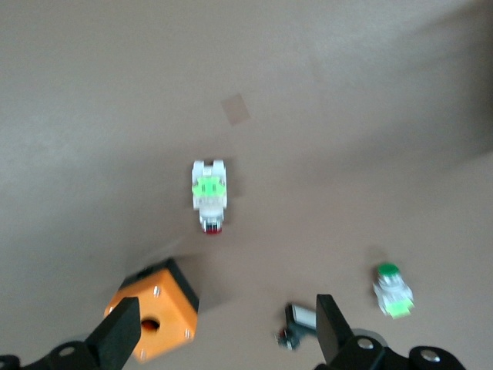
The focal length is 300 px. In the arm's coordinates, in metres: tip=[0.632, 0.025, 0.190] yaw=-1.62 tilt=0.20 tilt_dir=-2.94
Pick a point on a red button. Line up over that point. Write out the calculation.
Red button: pixel (209, 195)
Spot straight below the gripper: (231, 193)
Offset right in the picture ~ -0.023 m
Offset up in the picture ~ 0.008 m
Picture right, in the arm's axes = (cos(yaw), sin(yaw)) = (cos(-1.62), sin(-1.62)) = (-0.049, -0.999)
Picture up, in the arm's axes = (-sin(yaw), cos(yaw)) = (0.999, -0.049)
Move = offset right * picture right + offset up * picture up = -0.023 * (-0.049, -0.999) + 0.008 * (0.999, -0.049) = (0.009, 0.023) m
New position = tip + move = (0.632, 0.025) + (0.009, 0.023) = (0.641, 0.048) m
Length of the move = sqrt(0.009**2 + 0.023**2) = 0.025 m
Lined up before moving (within 0.02 m)? 0.025 >= 0.02, so no
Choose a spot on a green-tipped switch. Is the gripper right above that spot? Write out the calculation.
Green-tipped switch: pixel (391, 289)
Spot straight below the gripper: (231, 193)
Offset right in the picture ~ 0.201 m
Offset up in the picture ~ -0.127 m
Picture right, in the arm's axes = (cos(yaw), sin(yaw)) = (cos(-1.62), sin(-1.62)) = (-0.049, -0.999)
Picture up, in the arm's axes = (-sin(yaw), cos(yaw)) = (0.999, -0.049)
Move = offset right * picture right + offset up * picture up = 0.201 * (-0.049, -0.999) + (-0.127) * (0.999, -0.049) = (-0.137, -0.195) m
New position = tip + move = (0.632, 0.025) + (-0.137, -0.195) = (0.495, -0.170) m
Length of the move = sqrt((-0.137)**2 + (-0.195)**2) = 0.238 m
Lined up (within 0.02 m)? 0.238 >= 0.02, so no
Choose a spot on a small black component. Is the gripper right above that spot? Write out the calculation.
Small black component: pixel (302, 324)
Spot straight below the gripper: (231, 193)
Offset right in the picture ~ 0.084 m
Offset up in the picture ~ -0.167 m
Picture right, in the arm's axes = (cos(yaw), sin(yaw)) = (cos(-1.62), sin(-1.62)) = (-0.049, -0.999)
Picture up, in the arm's axes = (-sin(yaw), cos(yaw)) = (0.999, -0.049)
Move = offset right * picture right + offset up * picture up = 0.084 * (-0.049, -0.999) + (-0.167) * (0.999, -0.049) = (-0.171, -0.076) m
New position = tip + move = (0.632, 0.025) + (-0.171, -0.076) = (0.461, -0.051) m
Length of the move = sqrt((-0.171)**2 + (-0.076)**2) = 0.187 m
Lined up (within 0.02 m)? 0.187 >= 0.02, so no
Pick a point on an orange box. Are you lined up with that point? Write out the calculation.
Orange box: pixel (152, 308)
Spot straight below the gripper: (231, 193)
Offset right in the picture ~ -0.089 m
Offset up in the picture ~ -0.106 m
Picture right, in the arm's axes = (cos(yaw), sin(yaw)) = (cos(-1.62), sin(-1.62)) = (-0.049, -0.999)
Picture up, in the arm's axes = (-sin(yaw), cos(yaw)) = (0.999, -0.049)
Move = offset right * picture right + offset up * picture up = -0.089 * (-0.049, -0.999) + (-0.106) * (0.999, -0.049) = (-0.102, 0.094) m
New position = tip + move = (0.632, 0.025) + (-0.102, 0.094) = (0.530, 0.119) m
Length of the move = sqrt((-0.102)**2 + 0.094**2) = 0.139 m
Lined up (within 0.02 m)? 0.139 >= 0.02, so no
